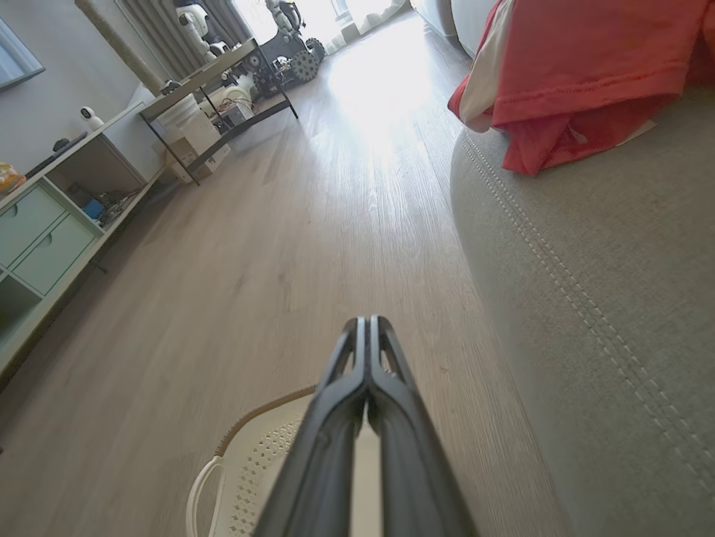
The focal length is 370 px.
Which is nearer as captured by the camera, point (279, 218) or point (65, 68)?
point (279, 218)

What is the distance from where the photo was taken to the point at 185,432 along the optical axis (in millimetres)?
809

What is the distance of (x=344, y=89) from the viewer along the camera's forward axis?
2.263 metres

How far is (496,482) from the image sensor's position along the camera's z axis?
1.543 feet

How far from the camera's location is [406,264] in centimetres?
84.8

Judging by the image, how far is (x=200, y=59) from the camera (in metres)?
3.227

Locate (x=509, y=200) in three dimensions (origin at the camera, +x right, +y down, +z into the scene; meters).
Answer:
(0.124, -0.056, 0.301)

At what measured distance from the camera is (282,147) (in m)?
2.023

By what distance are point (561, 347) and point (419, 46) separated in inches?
92.41

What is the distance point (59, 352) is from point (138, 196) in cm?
91.3

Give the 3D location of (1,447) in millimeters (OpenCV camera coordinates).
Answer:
(-1156, 580, 1185)

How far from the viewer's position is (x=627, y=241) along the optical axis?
8.37 inches

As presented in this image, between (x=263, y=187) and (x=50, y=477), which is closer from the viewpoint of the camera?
(x=50, y=477)

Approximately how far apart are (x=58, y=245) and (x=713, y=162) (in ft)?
6.565

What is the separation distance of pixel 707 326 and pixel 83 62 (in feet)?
11.079

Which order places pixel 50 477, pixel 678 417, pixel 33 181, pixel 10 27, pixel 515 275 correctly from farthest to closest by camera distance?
1. pixel 10 27
2. pixel 33 181
3. pixel 50 477
4. pixel 515 275
5. pixel 678 417

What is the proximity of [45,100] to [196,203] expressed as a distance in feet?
3.659

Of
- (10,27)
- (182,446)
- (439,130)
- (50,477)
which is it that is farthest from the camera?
(10,27)

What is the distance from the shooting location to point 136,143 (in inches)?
83.46

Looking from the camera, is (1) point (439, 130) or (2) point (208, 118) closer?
(1) point (439, 130)

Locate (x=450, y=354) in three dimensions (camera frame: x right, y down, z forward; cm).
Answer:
(15.9, 14.7, 62.8)

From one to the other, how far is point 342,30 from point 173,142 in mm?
2094

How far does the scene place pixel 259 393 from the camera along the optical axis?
30.90 inches
